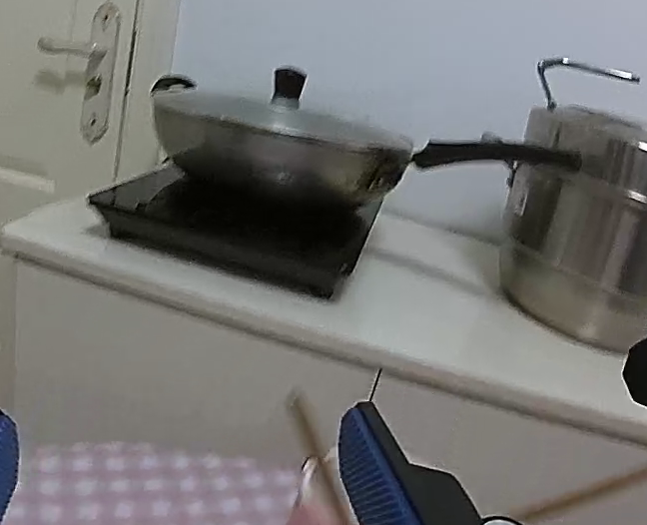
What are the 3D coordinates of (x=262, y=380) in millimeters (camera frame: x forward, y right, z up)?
(559, -54, -108)

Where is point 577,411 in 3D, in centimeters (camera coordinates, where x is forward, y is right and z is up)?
(51.3, 23.4, -13.0)

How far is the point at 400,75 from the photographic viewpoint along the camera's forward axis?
36.90 inches

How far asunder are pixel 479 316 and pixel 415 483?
587mm

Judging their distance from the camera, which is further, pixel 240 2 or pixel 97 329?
pixel 240 2

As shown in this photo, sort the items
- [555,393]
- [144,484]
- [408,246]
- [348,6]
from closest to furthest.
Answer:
1. [144,484]
2. [555,393]
3. [408,246]
4. [348,6]

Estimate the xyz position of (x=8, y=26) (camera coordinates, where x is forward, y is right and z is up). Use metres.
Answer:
(1.016, -0.587, 0.465)

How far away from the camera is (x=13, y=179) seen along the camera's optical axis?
111.2cm

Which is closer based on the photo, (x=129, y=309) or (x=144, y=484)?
(x=144, y=484)

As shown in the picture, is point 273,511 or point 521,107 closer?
point 273,511

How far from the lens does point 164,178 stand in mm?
746

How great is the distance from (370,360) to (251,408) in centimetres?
12.5

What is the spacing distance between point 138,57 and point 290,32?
269 mm

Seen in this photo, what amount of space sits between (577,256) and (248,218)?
36.5 centimetres

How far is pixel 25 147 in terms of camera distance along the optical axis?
108.7 centimetres

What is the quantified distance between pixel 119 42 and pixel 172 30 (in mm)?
103

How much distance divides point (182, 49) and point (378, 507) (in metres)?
1.003

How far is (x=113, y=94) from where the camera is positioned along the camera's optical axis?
1018 mm

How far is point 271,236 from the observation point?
62.9cm

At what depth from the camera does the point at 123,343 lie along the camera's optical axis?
576 millimetres

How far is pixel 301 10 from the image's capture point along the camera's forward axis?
0.933m

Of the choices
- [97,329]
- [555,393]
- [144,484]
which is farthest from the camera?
[97,329]

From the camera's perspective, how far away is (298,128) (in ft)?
2.019
